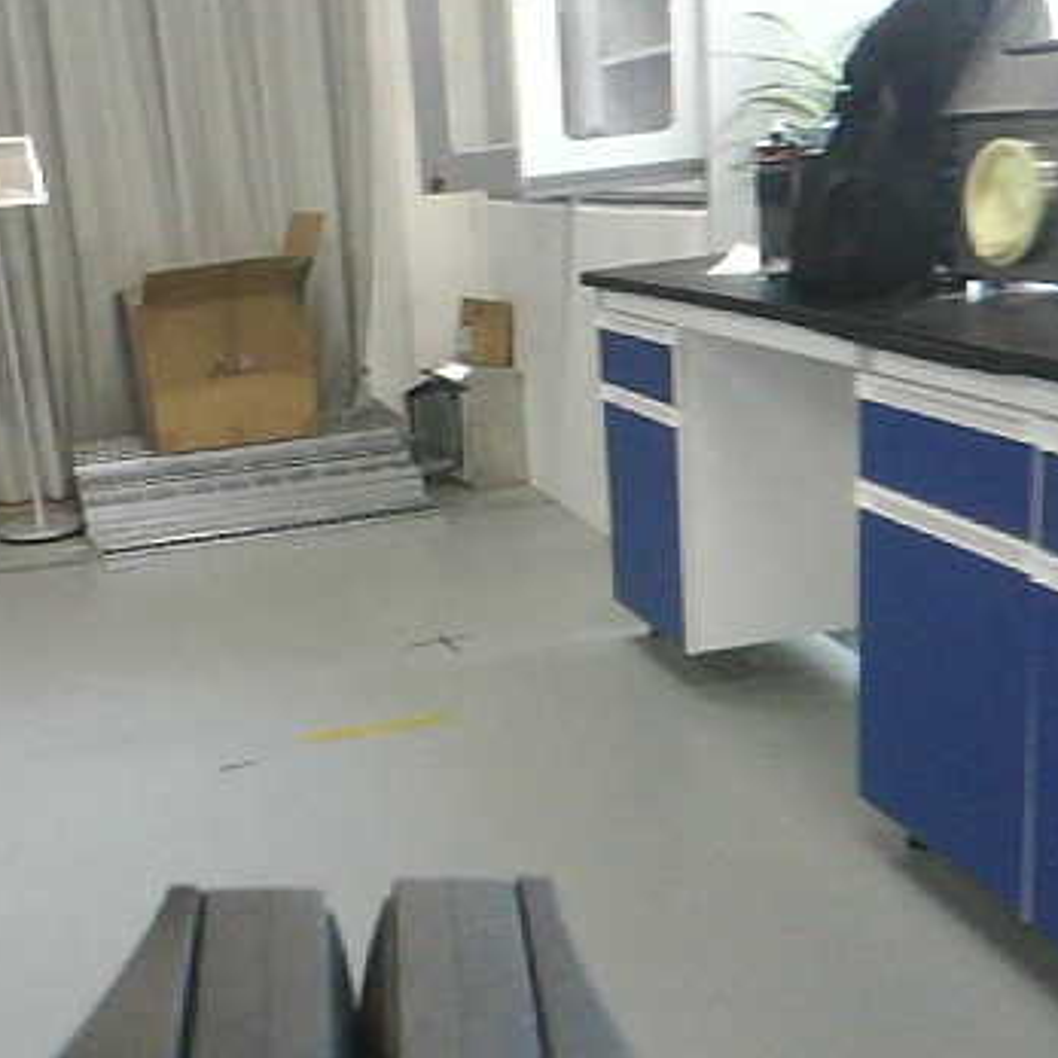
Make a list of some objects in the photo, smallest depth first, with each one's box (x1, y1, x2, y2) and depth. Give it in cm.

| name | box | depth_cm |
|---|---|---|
| blue and white cabinet | [595, 296, 857, 652] | 264.8 |
| cardboard box | [122, 213, 323, 454] | 435.0 |
| gray stacked panel | [73, 415, 433, 558] | 437.4 |
| cardboard box | [457, 299, 515, 369] | 451.1 |

